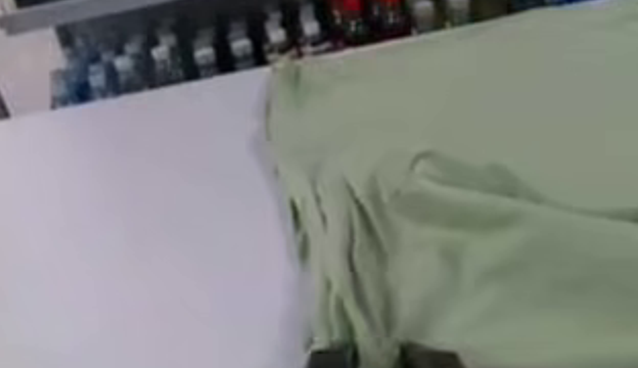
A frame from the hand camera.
Prompt: Along the viewing direction, how far away is the spot at (150, 46) in cm? Leave out the unit.
Response: 143.0

Prompt: Looking at this photo, what's the depth of the spot at (307, 279) in cm? Leave out the unit.
Response: 28.3

Prompt: Find the depth of the spot at (309, 88). (in cm) Leave out the unit.
Response: 45.3

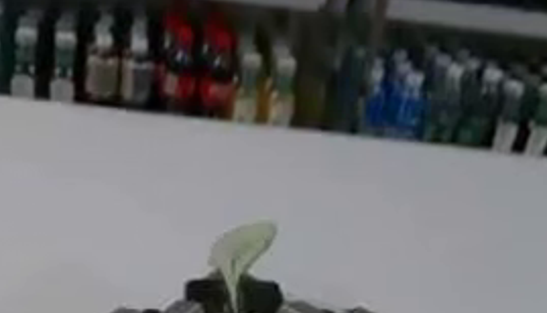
Prompt: Along the viewing direction, how far away is the spot at (297, 165) in cm? Leave out the unit.
Response: 43.9

Prompt: Looking at this photo, what's the depth of the spot at (139, 263) in cm? Leave out the unit.
Response: 31.6

Prompt: Find the depth of the spot at (354, 39). (in cm) Leave out the unit.
Response: 121.0

